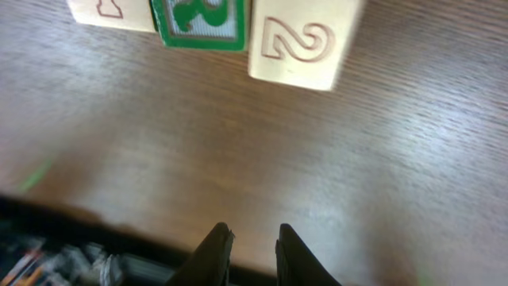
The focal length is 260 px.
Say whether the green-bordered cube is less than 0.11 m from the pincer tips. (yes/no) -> yes
